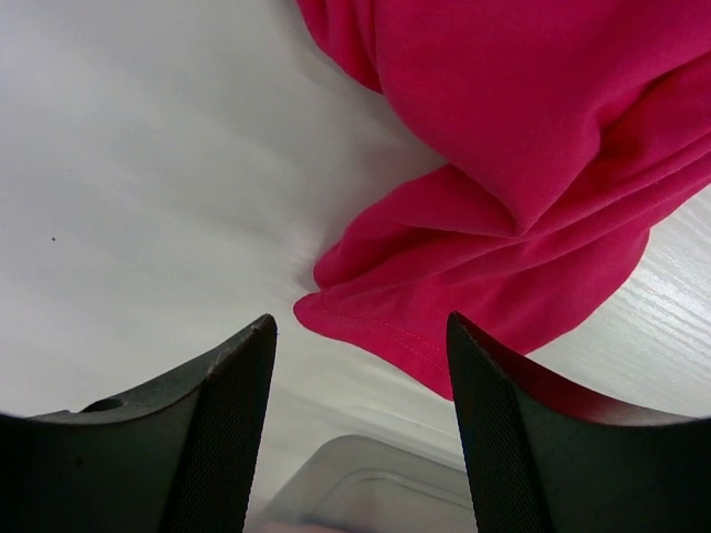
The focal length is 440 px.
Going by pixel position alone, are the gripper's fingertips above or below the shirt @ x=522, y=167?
below
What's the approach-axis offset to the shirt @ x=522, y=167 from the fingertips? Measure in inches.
0.7 in
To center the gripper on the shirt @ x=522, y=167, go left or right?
right
